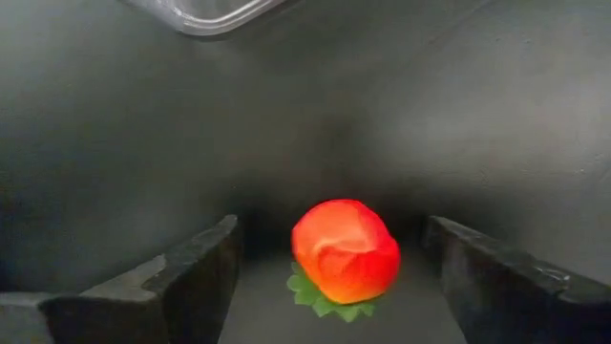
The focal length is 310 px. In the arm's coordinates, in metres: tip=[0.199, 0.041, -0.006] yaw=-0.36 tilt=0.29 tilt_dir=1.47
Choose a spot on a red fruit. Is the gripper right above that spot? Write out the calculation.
Red fruit: at (347, 253)
Going straight down, the gripper lands at: (336, 229)
Error right in the image: about 0.002 m
Error up in the image: about 0.000 m
Image right, in the arm's axes = (cos(yaw), sin(yaw)) = (cos(-0.36), sin(-0.36)) = (0.936, -0.352)
Image up, in the arm's axes = (-sin(yaw), cos(yaw)) = (0.352, 0.936)
Move = error right * image right + error up * image up = 0.002 * (0.936, -0.352) + 0.000 * (0.352, 0.936) = (0.002, -0.001) m
Goal = tip + move = (0.199, 0.041) + (0.002, -0.001) = (0.201, 0.040) m
Length of the move = sqrt(0.002^2 + (-0.001)^2) = 0.002 m
Lined up (within 0.02 m)? 0.002 < 0.02, so yes
